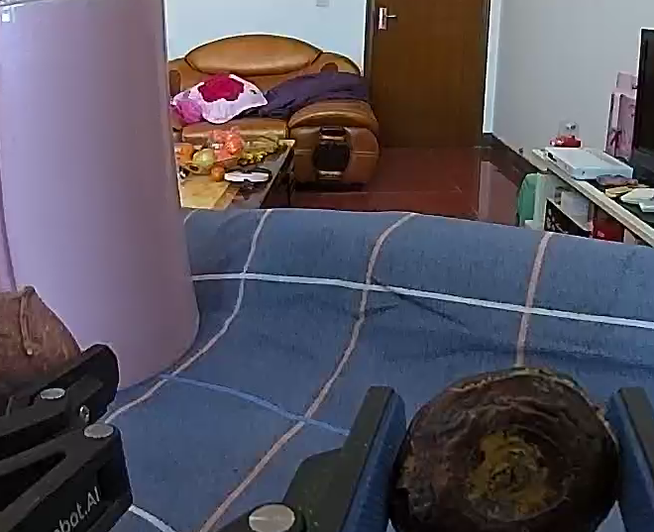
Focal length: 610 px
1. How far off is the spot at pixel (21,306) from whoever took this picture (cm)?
16.9cm
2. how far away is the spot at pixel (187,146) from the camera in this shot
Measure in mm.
2161mm
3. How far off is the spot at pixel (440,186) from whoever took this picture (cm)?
341.1cm
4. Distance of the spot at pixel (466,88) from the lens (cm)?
420.3cm
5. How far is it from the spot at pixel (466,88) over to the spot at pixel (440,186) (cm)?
120.0cm
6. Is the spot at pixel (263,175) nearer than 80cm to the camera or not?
no
